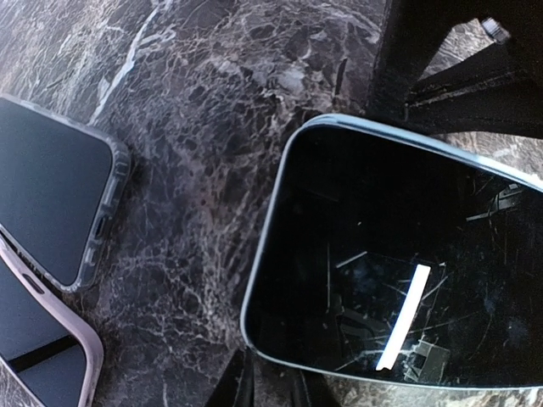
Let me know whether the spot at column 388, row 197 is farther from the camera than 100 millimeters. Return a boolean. False
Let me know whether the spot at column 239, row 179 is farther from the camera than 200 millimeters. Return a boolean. False
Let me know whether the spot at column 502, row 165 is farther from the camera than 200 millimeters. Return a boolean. False
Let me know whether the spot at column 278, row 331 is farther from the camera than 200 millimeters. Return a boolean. False
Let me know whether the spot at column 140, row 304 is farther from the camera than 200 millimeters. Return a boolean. False
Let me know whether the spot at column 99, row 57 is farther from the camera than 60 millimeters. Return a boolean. True
